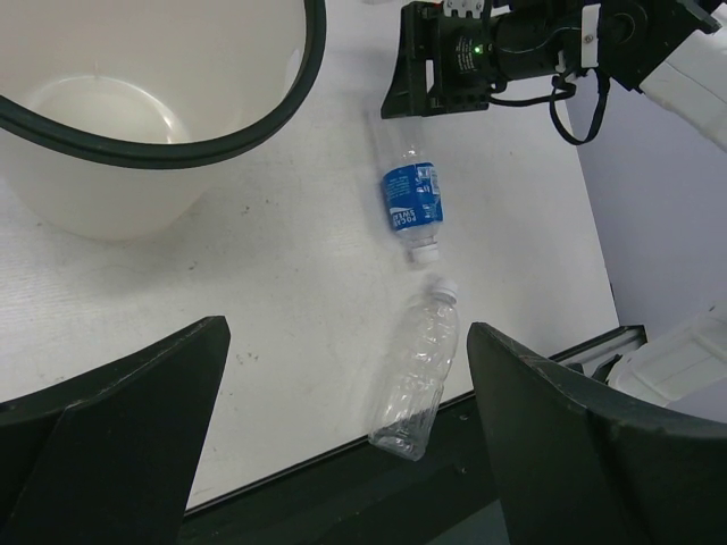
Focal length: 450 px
Query: My fingers vs the blue label: how far apart, left to right? In cm, please. No need to be exact.
Result: right 6
Query: How far is the bottle at [427, 334] in front of your fingers, counting only the direction they point? In cm, please. No need to be exact. Digits only.
Result: 20
Query: In the photo, does the bottle at [427, 334] appear to the left of the hand? Write 1 for yes and 0 for no.
Result: 0
Query: Distance of the blue label from the lens? In cm, please. No need to be exact. Digits only.
Result: 51
